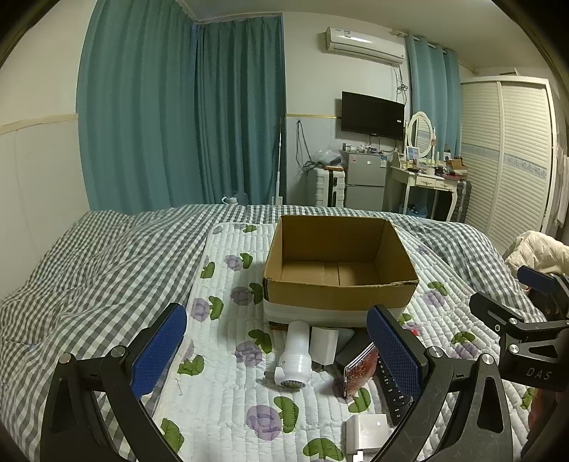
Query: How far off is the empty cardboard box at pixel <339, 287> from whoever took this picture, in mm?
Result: 260 mm.
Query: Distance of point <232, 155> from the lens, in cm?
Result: 214.7 cm.
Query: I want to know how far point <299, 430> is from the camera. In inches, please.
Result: 7.2 in.
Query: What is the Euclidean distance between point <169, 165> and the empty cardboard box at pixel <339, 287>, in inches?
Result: 65.4 in.
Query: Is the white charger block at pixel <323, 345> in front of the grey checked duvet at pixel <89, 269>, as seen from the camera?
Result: Yes.
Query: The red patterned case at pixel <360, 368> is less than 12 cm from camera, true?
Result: No.
